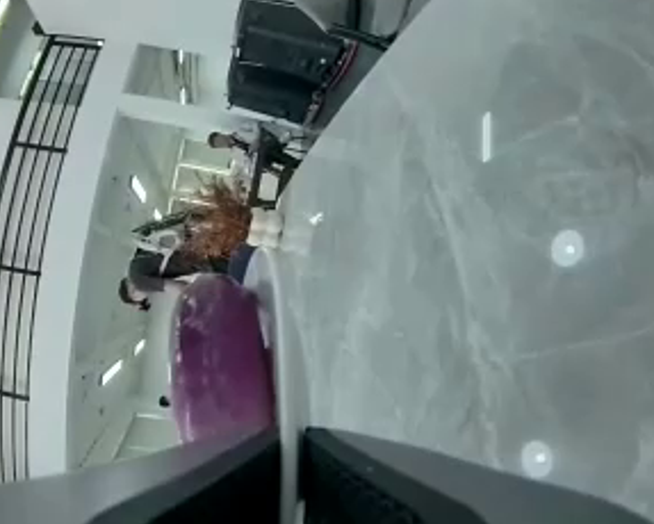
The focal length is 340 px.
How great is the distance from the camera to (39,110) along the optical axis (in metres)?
3.21

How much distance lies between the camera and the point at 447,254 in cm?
25.0

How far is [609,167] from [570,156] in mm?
25

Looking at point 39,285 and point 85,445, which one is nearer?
point 39,285

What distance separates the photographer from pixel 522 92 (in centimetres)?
19.4

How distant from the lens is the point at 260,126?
11.400ft

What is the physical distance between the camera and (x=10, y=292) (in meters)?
3.02

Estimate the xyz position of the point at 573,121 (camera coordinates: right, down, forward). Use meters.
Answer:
(0.133, -0.075, 0.159)

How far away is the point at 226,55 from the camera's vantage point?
3.57 m

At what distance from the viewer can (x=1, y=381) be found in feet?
9.52

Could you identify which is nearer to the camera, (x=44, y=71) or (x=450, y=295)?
(x=450, y=295)

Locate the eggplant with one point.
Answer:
[217,351]

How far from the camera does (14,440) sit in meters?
2.89

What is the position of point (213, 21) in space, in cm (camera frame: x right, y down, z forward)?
(-114.8, -251.4, 305.1)

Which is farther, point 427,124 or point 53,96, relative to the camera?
point 53,96

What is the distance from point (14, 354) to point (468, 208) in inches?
185.01

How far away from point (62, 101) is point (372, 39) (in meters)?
4.17

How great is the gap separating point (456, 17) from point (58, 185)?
4.35m
